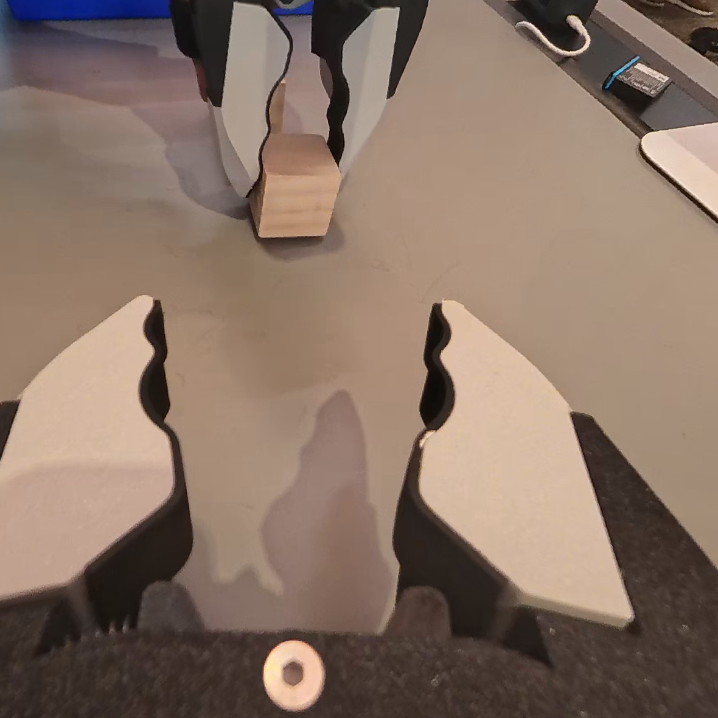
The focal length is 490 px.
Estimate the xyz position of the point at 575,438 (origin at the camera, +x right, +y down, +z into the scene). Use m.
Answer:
(0.036, 0.013, 0.090)

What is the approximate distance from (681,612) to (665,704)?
1.3 cm

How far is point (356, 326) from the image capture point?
24.5 cm

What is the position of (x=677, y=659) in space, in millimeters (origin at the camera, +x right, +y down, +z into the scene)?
(35, 33, 62)

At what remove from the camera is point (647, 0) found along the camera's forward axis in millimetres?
2873

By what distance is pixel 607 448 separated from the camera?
8.9cm

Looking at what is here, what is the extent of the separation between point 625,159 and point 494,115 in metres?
0.10

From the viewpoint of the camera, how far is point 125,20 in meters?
0.36

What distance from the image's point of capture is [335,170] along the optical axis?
0.24 metres

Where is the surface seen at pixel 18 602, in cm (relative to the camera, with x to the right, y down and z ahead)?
(-4.1, 2.9, 5.5)

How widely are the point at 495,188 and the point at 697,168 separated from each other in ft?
0.54

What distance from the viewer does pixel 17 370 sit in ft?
0.63

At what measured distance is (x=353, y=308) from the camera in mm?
250

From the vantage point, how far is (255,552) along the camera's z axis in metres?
0.18

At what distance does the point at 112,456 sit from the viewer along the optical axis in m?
0.07
